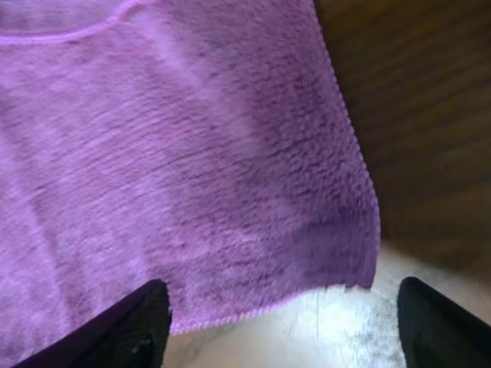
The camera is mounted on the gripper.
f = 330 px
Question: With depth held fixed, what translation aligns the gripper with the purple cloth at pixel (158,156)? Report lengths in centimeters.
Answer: For the TCP to aim directly at the purple cloth, the required in-plane correction is 4.7 cm to the left and 2.7 cm up.

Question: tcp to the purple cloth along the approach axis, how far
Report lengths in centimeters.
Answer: Only counting the approach direction, the purple cloth is forward of the fingertip plane by 4.9 cm.

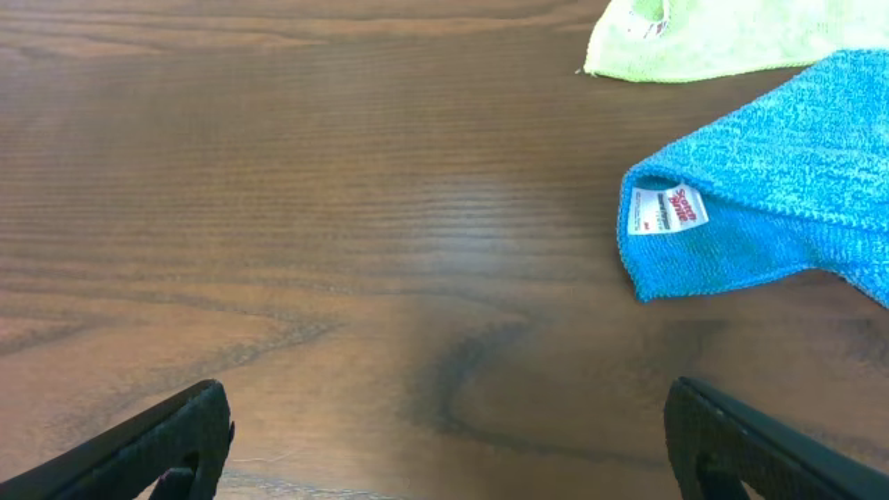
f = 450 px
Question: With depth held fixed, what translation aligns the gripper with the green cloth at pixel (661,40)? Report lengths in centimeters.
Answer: For the TCP to aim directly at the green cloth at pixel (661,40), the required in-plane correction is 11.5 cm to the right and 7.3 cm up.

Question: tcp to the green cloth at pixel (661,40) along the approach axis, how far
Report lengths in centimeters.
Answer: Only counting the approach direction, the green cloth at pixel (661,40) is forward of the fingertip plane by 18.8 cm.

